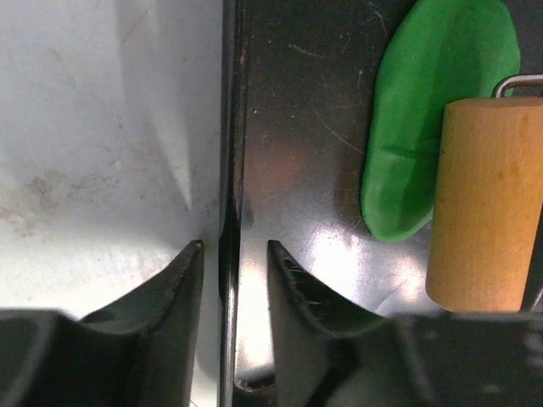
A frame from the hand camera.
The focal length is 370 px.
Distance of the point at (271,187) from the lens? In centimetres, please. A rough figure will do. 15 centimetres, roughly.
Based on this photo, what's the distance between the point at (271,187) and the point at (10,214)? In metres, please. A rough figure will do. They're about 0.10 metres apart.
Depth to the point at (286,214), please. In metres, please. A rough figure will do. Depth: 0.16 metres.
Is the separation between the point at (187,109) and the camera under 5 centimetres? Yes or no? No
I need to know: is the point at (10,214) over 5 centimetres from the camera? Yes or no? Yes
